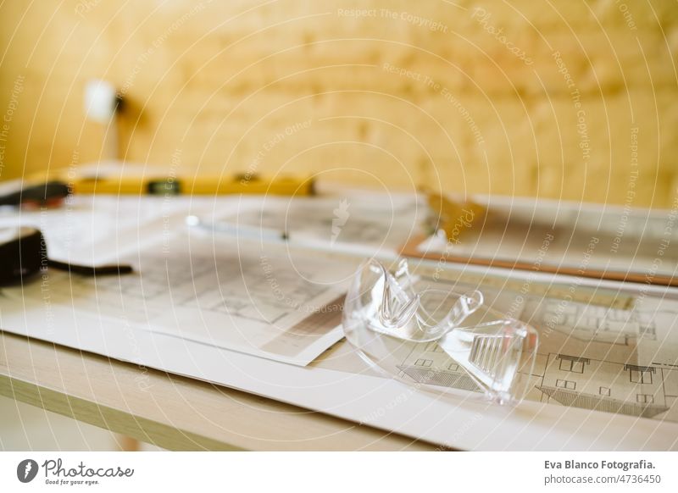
Estimate how far from the lens the blurred tool at pixel (191,185) is.

4.6 feet.

Could you work out the distance between the blurred tool at pixel (191,185) and the architectural floor plan drawing at pixel (217,296)?

1.3 feet.

